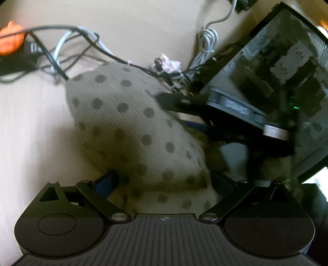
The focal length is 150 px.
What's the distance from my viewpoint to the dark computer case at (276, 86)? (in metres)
Roughly 0.265 meters.
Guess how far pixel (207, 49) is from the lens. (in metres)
Roughly 0.325 meters.
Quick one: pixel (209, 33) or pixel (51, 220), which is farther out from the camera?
Pixel (209, 33).
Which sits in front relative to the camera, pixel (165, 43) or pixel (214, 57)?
Pixel (165, 43).
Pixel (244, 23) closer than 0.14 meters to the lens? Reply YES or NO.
NO.
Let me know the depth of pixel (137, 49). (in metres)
Roughly 0.284 meters.
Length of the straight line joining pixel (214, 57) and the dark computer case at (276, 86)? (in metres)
Roughly 0.179 meters.
